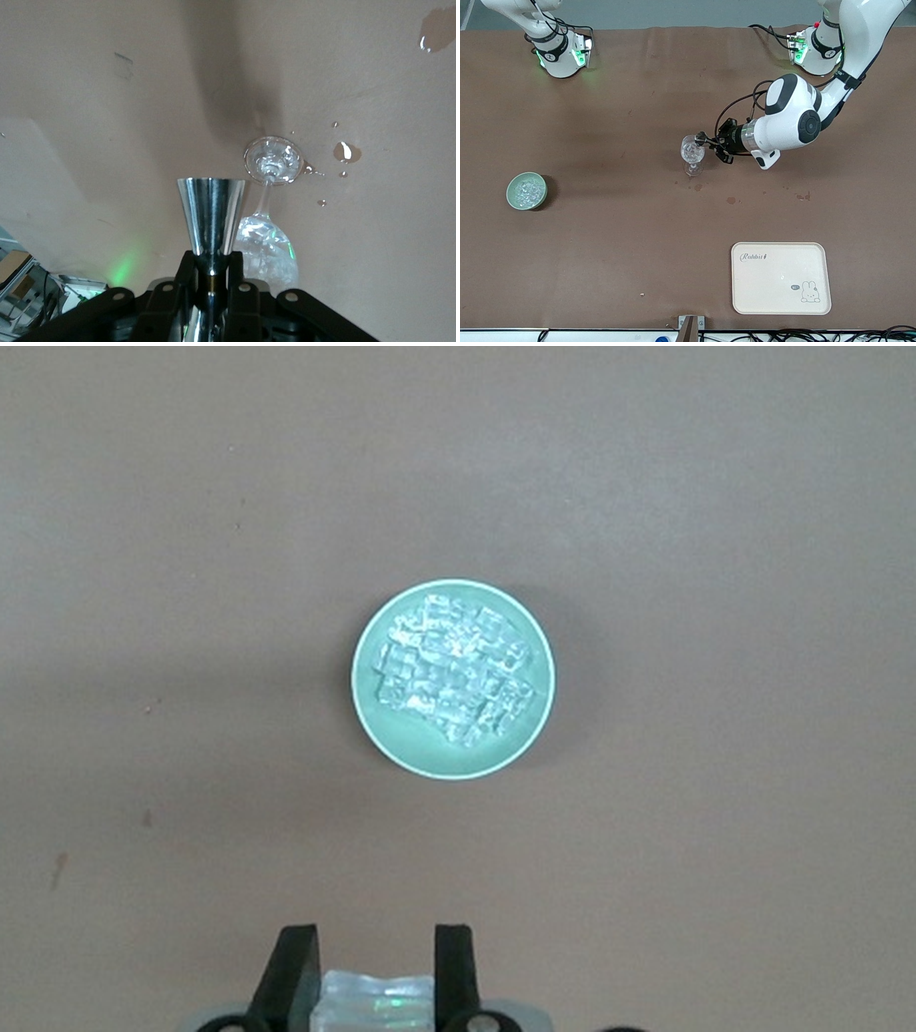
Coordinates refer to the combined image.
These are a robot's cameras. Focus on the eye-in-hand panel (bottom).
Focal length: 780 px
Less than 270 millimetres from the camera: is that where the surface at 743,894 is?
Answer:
No.
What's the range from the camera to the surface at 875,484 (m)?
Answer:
It's about 0.545 metres away.
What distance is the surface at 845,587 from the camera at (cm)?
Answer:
About 55.7 centimetres.
